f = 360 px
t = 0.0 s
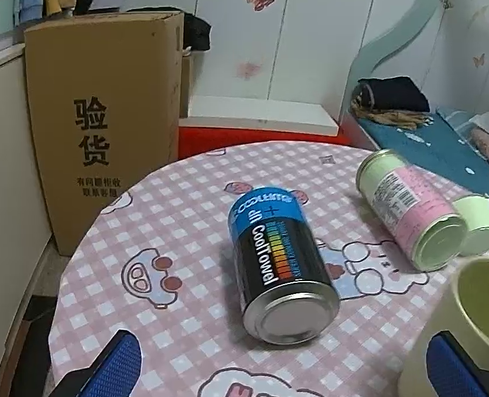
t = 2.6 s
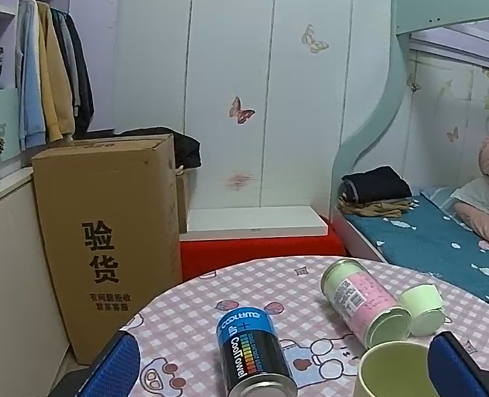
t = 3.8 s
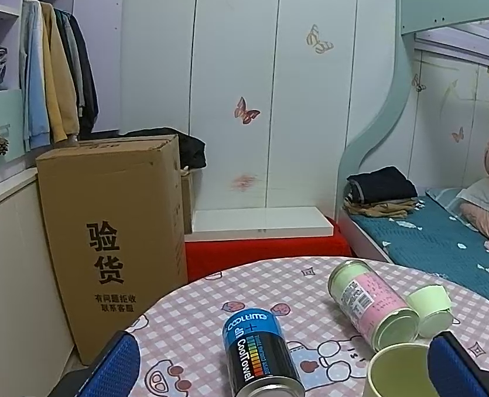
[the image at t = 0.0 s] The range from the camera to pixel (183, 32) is 120cm.
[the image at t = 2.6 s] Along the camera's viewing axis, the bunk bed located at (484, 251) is 129cm out.
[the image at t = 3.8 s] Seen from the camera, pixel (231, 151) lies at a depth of 181cm.
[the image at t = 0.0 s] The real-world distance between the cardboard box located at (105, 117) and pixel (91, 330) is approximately 88cm.
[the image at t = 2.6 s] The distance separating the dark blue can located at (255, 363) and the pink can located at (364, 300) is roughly 17cm.
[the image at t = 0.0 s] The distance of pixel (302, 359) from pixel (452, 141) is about 164cm.
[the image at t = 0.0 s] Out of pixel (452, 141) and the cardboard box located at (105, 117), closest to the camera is the cardboard box located at (105, 117).
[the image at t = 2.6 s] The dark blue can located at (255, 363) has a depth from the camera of 30cm.
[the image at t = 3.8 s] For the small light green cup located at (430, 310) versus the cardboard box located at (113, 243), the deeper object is the cardboard box.
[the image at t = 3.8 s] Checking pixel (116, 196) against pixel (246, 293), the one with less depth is pixel (246, 293).
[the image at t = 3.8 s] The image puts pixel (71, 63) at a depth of 133cm.
